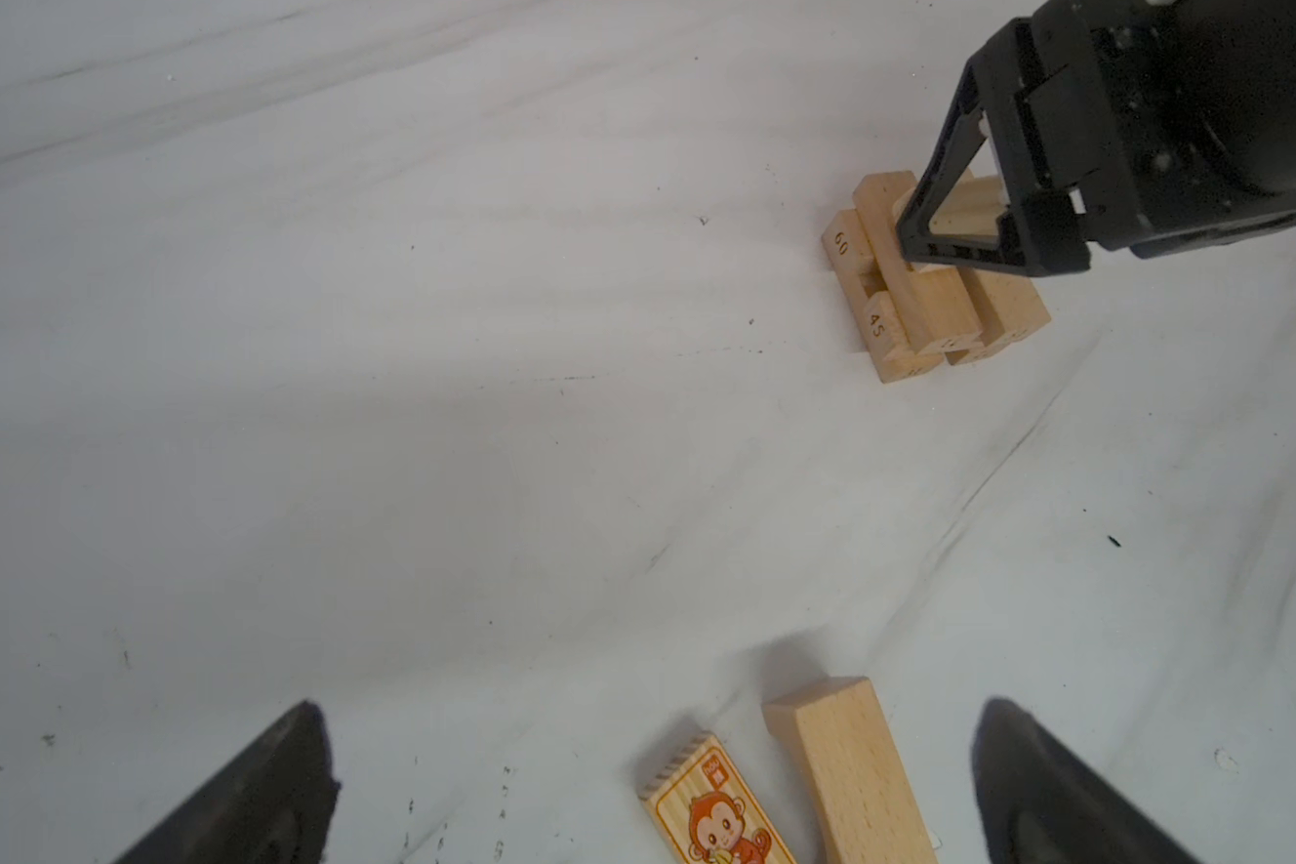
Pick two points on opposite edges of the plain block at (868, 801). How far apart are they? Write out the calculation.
True size ≈ 3.2 cm
Opposite edges: (818, 820), (911, 786)
Size in the image = √((911 - 818)² + (820 - 786)²) = 99 px
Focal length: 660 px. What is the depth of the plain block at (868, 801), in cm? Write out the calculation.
Depth = focal length · true size / size in the image = 660 · 3.2 / 99 = 21.3 cm
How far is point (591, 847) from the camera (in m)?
0.207
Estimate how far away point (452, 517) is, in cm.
23.7
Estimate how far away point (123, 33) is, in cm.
28.6
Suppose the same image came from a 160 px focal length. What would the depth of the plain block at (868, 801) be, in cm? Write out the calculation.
Depth = focal length · true size / size in the image = 160 · 3.2 / 99 = 5.2 cm
